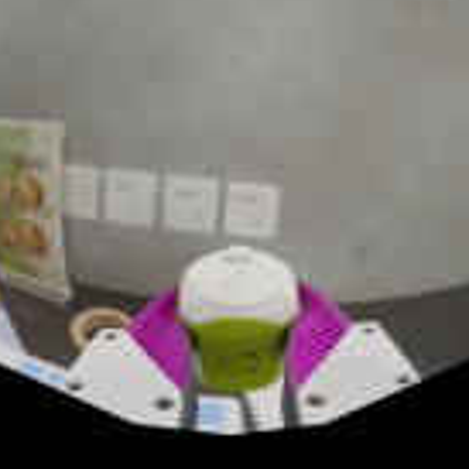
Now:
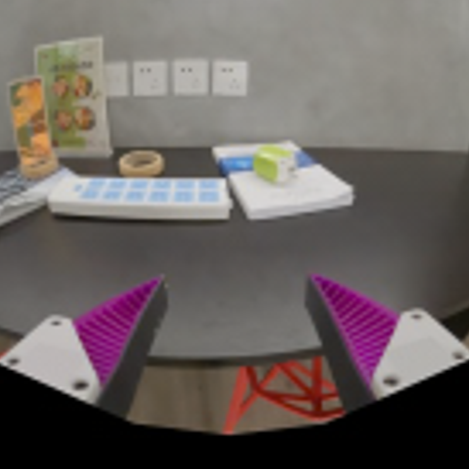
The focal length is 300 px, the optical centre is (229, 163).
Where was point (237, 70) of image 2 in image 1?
[263, 199]
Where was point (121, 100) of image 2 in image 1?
[87, 224]
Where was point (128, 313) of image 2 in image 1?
on the gripper
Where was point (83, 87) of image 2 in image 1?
[32, 196]
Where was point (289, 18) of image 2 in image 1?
[343, 124]
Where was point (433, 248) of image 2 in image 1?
out of view
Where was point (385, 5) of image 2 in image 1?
[455, 105]
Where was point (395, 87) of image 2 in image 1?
[458, 214]
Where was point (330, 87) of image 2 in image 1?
[387, 223]
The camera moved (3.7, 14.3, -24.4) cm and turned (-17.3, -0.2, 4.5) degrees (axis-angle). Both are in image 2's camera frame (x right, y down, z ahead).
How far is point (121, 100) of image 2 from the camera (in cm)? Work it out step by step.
Match in image 1: (87, 224)
Lens distortion: too large to triangulate
Depth ≈ 73.8 cm
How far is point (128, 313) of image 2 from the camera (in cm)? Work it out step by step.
Match in image 1: it moves with the camera, so can't triangulate
Depth ≈ 11.7 cm
